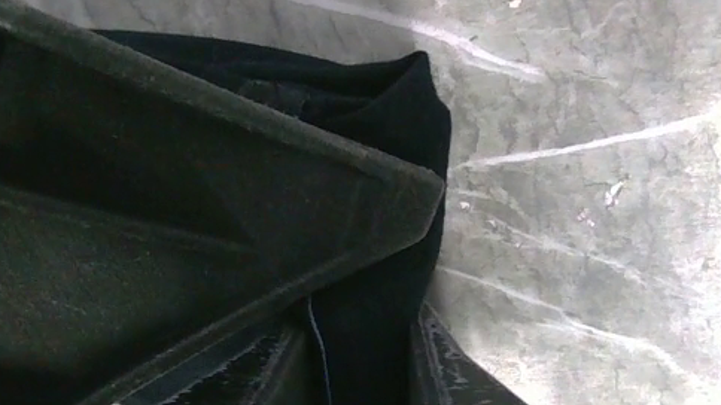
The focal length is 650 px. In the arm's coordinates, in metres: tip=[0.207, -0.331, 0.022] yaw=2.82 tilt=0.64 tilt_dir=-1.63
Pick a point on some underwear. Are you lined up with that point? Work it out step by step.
Underwear: pixel (396, 131)
Where the gripper would land if lowered vertically: (366, 314)
Offset right in the picture: about 0.007 m
Offset up in the picture: about 0.042 m
Picture right, in the arm's axes = (cos(yaw), sin(yaw)) = (cos(2.82), sin(2.82)) = (-0.949, 0.316)
Picture up, in the arm's axes = (-sin(yaw), cos(yaw)) = (-0.316, -0.949)
Move = offset right * picture right + offset up * picture up = 0.007 * (-0.949, 0.316) + 0.042 * (-0.316, -0.949) = (-0.020, -0.038) m
New position = tip + move = (0.207, -0.331) + (-0.020, -0.038) = (0.187, -0.369) m
Length of the move = sqrt((-0.020)^2 + (-0.038)^2) = 0.043 m
Lined up (within 0.02 m)? 0.043 >= 0.02, so no
